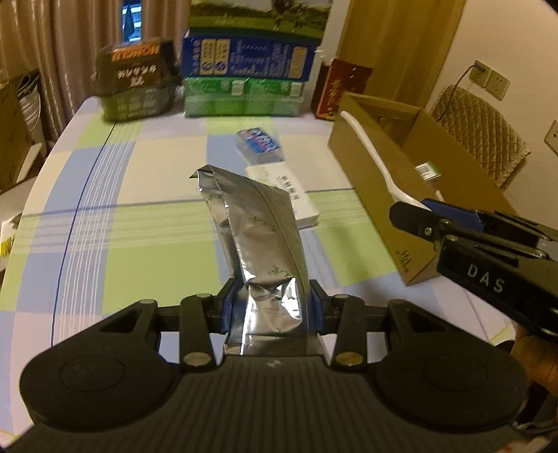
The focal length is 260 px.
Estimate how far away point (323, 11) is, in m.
0.387
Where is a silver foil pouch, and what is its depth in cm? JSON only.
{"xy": [272, 318], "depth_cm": 10.4}
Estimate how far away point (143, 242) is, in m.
0.313
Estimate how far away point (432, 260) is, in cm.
27.8
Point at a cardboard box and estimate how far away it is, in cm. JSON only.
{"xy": [405, 136], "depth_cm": 54.2}
